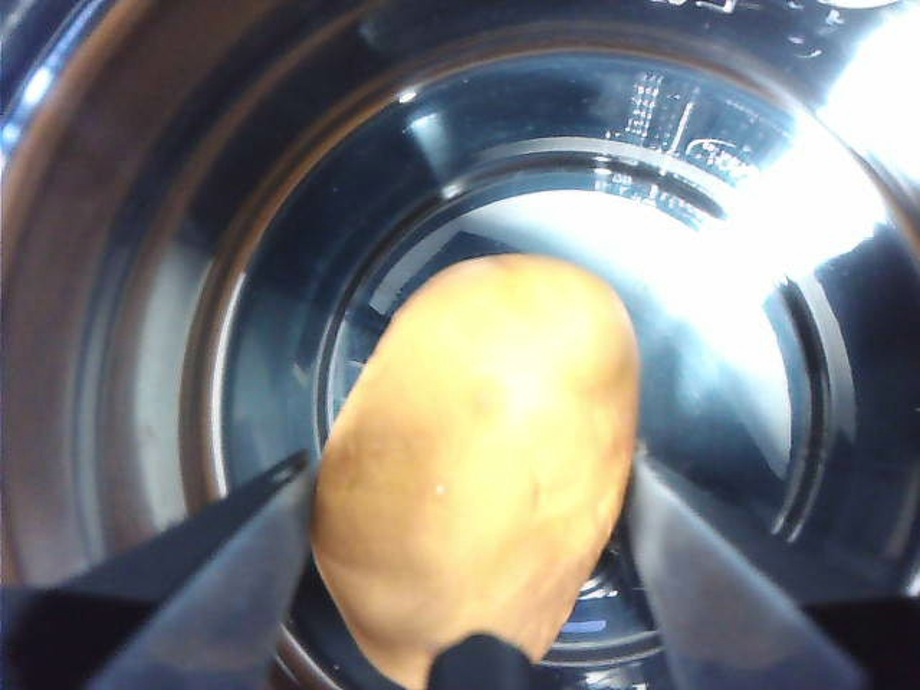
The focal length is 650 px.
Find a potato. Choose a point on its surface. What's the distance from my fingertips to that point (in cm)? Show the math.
Where the fingertips would meet: pixel (470, 467), depth ≈ 13.4 cm
Potato: pixel (475, 470), depth ≈ 11.1 cm
Forward = object depth - fingertip depth = 11.1 - 13.4 = -2.3 cm
Right of the fingertips ≈ 0.1 cm
Down from the fingertips ≈ -0.4 cm
Distance = √(forward² + right² + down²) = √((-2.3)² + 0.1² + (-0.4)²) = 2.3 cm
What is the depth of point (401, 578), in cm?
11.4
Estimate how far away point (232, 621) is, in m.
0.093
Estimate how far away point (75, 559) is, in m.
0.127
